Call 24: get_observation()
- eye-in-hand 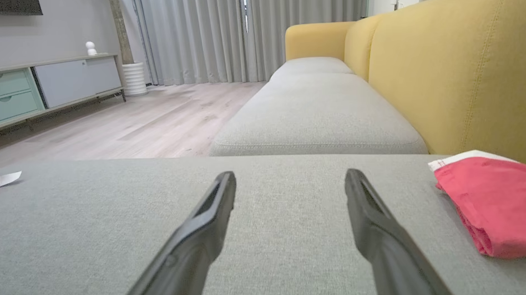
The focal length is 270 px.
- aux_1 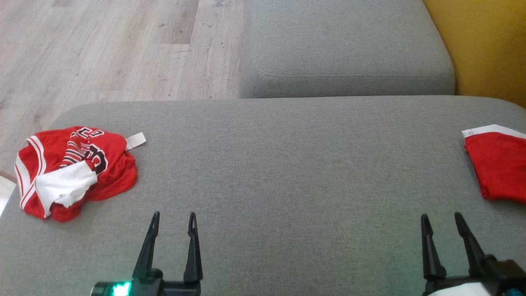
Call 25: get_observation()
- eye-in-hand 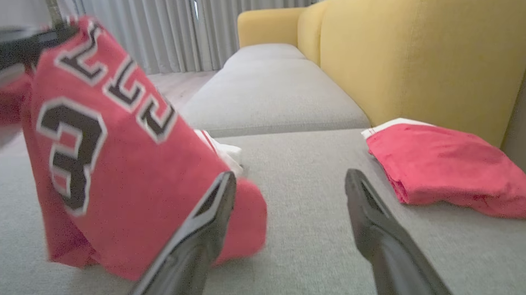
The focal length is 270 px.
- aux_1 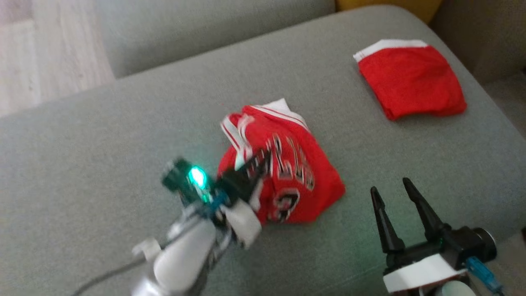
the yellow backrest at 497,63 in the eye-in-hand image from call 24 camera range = 47.9 centimeters.
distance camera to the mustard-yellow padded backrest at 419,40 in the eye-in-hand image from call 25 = 55.4 centimeters.
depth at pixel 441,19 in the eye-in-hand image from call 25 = 52.8 centimeters.
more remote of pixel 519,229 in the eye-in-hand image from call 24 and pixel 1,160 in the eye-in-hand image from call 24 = Pixel 1,160 in the eye-in-hand image from call 24.
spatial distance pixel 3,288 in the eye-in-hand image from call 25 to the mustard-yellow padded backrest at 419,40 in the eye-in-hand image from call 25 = 72.5 centimeters.
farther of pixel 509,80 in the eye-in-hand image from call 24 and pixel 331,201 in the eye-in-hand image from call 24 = Pixel 509,80 in the eye-in-hand image from call 24.
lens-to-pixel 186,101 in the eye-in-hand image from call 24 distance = 283.2 centimeters.
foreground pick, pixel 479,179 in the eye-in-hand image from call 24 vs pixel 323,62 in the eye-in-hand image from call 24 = Pixel 479,179 in the eye-in-hand image from call 24.
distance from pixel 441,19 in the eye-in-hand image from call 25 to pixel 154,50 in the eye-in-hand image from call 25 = 371.2 centimeters.
